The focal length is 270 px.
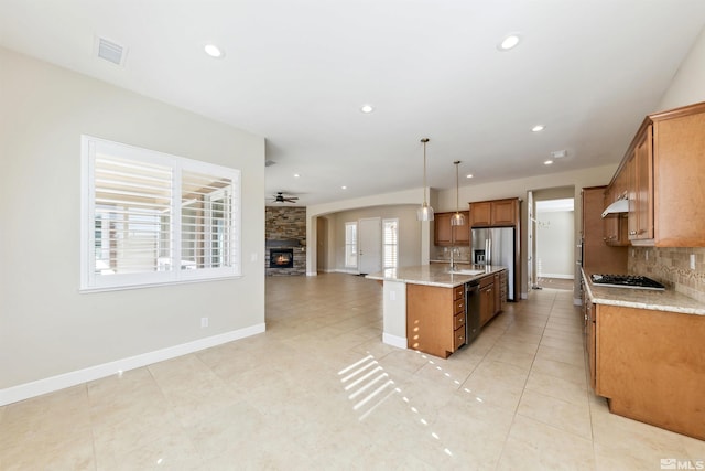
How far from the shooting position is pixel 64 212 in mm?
2438

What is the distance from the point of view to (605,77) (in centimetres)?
248

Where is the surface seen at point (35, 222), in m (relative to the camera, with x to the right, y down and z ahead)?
(-2.76, -0.12, 2.31)

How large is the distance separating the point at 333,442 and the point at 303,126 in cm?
340

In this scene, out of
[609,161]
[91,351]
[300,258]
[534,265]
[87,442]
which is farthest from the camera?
[300,258]

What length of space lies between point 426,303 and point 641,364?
178 cm

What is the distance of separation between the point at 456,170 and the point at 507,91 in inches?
116

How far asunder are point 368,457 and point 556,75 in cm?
345

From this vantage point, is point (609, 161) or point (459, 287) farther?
point (609, 161)

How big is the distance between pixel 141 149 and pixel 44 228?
1102 millimetres

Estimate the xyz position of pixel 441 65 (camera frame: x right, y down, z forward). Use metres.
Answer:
(0.78, -1.49, 2.34)

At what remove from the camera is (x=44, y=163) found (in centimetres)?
236

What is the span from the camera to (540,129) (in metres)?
3.61

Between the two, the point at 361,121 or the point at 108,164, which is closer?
the point at 108,164

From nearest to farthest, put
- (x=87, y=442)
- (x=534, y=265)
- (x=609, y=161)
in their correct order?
(x=87, y=442) → (x=609, y=161) → (x=534, y=265)

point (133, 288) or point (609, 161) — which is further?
point (609, 161)

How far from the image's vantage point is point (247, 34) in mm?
1993

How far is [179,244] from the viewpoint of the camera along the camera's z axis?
3117 mm

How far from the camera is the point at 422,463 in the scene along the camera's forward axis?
1.60 meters

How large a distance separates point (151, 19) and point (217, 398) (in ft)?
9.66

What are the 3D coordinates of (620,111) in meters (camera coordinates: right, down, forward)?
(3.14, -1.45, 3.11)

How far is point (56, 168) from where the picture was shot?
7.90 ft

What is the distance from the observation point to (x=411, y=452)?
66.2 inches
